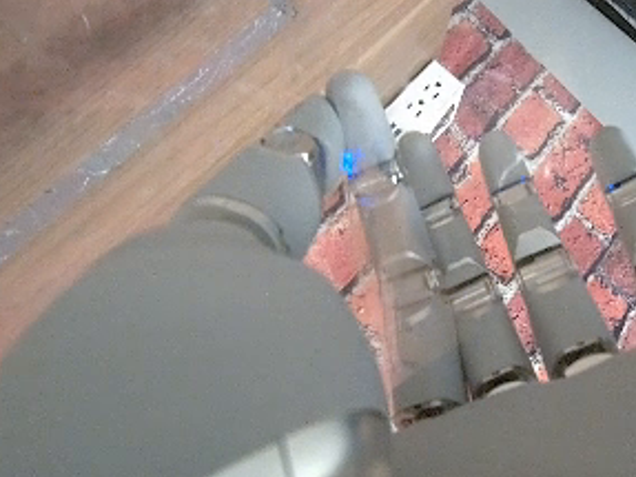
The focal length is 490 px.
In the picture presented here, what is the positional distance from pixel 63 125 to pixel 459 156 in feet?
1.48

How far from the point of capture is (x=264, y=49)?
0.32m

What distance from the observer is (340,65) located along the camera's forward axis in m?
0.40

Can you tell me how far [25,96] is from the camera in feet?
0.76

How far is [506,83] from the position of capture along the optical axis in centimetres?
64.1

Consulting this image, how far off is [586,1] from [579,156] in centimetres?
125.6

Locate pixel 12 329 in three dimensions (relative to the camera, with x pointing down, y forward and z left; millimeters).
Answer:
(47, 317, 156)

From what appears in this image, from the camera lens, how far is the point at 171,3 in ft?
0.83

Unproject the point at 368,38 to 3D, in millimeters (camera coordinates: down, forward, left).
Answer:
(-147, 410, -45)

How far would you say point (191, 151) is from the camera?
332 millimetres

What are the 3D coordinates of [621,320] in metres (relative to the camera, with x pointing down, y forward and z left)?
(0.091, 0.528, -0.368)

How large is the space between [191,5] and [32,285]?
15.6 centimetres

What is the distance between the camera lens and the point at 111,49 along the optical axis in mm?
246

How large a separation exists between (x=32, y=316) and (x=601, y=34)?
172.9cm

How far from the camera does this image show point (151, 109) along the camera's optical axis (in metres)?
0.29

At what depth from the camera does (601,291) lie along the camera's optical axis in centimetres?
54.1

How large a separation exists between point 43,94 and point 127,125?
46 millimetres
